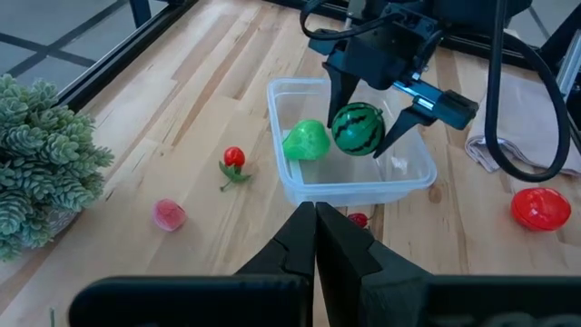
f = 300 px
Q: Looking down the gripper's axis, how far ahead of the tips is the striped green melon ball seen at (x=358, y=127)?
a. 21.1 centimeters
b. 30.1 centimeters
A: a
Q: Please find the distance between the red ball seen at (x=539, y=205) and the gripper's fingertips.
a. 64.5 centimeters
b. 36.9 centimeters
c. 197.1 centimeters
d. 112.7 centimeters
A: b
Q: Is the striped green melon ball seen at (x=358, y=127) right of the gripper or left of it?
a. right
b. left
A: a
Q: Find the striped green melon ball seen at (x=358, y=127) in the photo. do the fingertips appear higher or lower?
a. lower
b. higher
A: a
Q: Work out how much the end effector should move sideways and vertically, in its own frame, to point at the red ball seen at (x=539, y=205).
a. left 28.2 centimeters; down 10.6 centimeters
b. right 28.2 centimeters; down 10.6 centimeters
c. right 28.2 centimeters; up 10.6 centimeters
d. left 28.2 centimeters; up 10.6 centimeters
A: b
